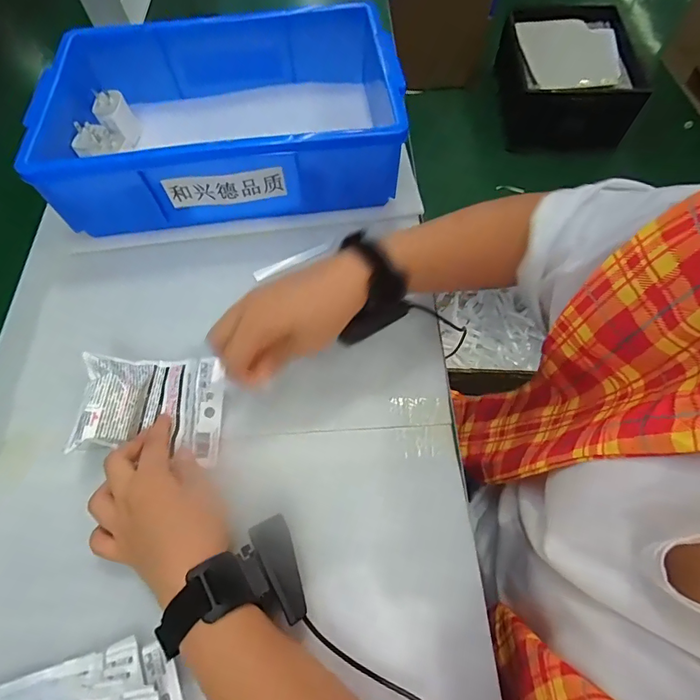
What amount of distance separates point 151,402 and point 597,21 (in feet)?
6.97

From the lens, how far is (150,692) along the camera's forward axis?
0.920 ft

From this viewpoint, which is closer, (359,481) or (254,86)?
(359,481)

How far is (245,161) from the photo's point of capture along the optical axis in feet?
1.37

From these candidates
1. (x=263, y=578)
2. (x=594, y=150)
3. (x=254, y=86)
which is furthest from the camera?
(x=594, y=150)

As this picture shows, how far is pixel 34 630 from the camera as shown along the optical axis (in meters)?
0.31

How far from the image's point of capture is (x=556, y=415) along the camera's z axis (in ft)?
1.21

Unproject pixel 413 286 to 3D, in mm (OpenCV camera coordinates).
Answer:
(58, -57, 386)

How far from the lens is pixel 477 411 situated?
48.4 cm

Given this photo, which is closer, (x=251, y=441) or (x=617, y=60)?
(x=251, y=441)

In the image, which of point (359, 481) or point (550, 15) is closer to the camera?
point (359, 481)

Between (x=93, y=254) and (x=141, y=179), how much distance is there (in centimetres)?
11.7

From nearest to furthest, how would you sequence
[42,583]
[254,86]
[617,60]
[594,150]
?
[42,583]
[254,86]
[594,150]
[617,60]

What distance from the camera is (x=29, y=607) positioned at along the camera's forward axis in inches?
12.52

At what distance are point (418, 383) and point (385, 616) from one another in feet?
0.62

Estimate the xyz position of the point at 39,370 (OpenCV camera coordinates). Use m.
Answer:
(-0.307, 0.020, 0.422)

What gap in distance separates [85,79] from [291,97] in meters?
0.24

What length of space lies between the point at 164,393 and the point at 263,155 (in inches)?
9.71

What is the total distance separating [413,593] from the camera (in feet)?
1.05

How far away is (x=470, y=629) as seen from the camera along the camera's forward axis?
0.31m

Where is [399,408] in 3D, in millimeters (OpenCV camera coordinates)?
(45, 54, 390)

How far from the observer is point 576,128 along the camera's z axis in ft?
4.81

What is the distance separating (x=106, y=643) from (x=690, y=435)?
1.316ft
